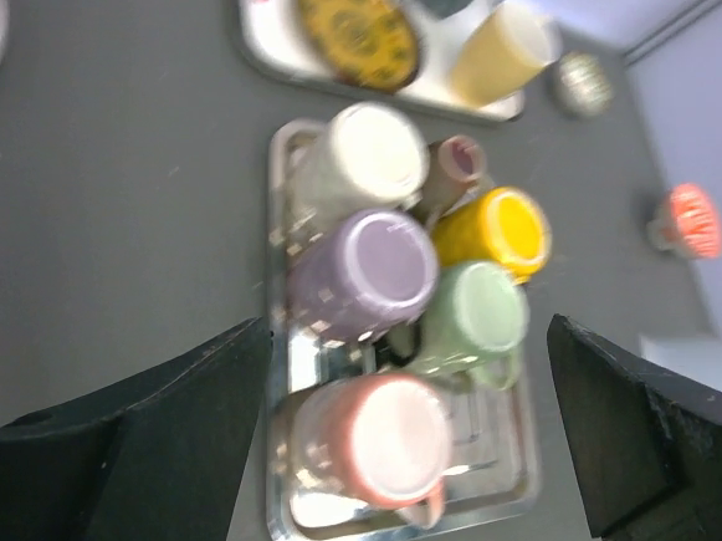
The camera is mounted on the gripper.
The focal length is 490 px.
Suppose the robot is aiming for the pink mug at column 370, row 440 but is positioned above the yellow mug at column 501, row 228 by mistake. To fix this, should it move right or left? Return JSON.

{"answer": "left"}

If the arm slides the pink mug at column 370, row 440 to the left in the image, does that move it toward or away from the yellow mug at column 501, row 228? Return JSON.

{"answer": "away from"}

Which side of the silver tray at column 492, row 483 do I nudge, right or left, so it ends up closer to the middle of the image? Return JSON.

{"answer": "right"}

